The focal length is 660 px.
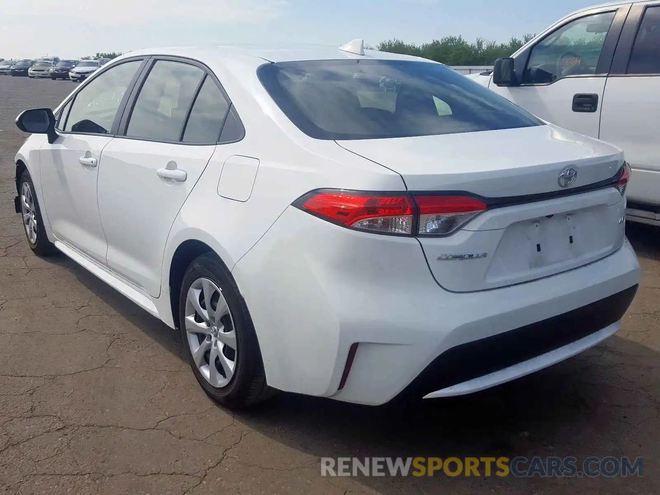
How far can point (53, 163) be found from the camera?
445 centimetres

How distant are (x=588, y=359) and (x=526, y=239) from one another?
54.3 inches

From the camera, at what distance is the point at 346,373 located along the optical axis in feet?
7.80

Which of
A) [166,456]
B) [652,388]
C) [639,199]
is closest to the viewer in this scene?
[166,456]

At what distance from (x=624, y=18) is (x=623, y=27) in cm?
9

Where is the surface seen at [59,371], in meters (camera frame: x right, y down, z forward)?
(-1.40, 0.64, 3.42)

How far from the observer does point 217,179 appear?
285cm

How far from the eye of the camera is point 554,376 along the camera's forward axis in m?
3.35

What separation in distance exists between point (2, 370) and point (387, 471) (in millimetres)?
2108

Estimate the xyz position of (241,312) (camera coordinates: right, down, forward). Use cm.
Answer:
(-36, 26, 268)

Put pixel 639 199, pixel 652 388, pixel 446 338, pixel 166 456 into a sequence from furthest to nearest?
pixel 639 199
pixel 652 388
pixel 166 456
pixel 446 338

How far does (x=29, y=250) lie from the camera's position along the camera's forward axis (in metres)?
5.55

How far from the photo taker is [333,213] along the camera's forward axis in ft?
7.64

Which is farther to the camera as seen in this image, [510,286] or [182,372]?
[182,372]

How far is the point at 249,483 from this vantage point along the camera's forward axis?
2.52 metres

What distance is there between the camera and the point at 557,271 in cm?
258

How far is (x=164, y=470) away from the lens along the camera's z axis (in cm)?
259

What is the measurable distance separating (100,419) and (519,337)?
186 cm

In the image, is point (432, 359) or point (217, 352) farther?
point (217, 352)

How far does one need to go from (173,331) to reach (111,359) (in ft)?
1.53

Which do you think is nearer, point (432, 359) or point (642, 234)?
point (432, 359)

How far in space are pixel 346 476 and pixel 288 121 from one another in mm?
1438

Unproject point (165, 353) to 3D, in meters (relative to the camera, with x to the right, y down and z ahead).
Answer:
(-0.91, 0.59, 3.66)
